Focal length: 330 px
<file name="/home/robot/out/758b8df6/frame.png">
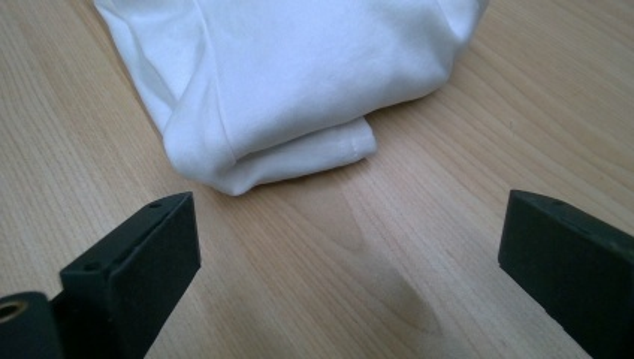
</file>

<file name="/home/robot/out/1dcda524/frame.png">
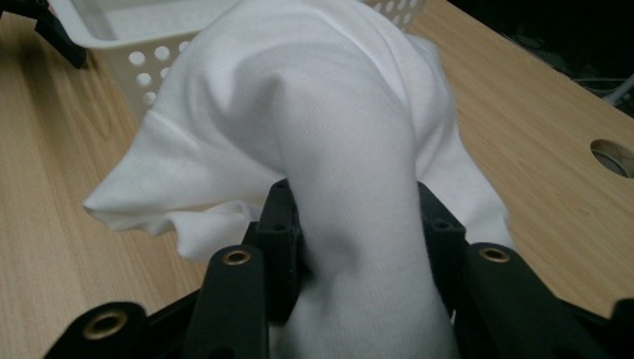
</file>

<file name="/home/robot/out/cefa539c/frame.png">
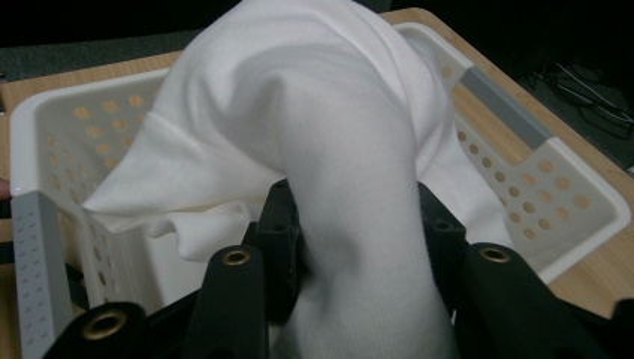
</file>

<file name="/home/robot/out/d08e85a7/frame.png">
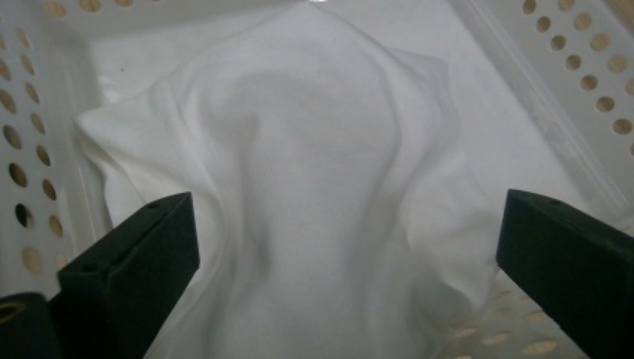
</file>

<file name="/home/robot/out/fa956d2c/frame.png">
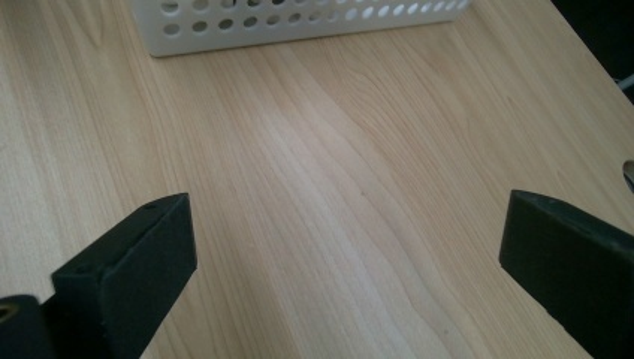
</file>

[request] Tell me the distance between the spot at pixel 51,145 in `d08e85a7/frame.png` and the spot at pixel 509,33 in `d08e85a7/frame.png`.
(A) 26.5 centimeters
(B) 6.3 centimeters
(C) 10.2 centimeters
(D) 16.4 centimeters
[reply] A
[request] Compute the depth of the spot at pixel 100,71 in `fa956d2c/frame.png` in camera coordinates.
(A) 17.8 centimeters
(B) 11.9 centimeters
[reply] A
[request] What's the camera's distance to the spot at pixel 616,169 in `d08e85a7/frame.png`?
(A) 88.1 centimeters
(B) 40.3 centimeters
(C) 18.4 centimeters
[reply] C
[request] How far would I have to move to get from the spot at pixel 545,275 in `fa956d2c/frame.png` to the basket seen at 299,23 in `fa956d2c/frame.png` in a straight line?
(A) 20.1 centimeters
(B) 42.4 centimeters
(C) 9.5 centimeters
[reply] A
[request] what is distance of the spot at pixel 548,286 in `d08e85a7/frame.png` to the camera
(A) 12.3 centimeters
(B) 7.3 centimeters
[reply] B
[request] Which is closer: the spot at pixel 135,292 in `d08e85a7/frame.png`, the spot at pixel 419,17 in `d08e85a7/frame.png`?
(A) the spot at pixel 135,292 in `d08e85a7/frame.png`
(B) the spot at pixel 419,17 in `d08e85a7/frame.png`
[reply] A
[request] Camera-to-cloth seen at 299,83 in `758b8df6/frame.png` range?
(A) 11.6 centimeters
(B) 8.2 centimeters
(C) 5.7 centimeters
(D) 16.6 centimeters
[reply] A
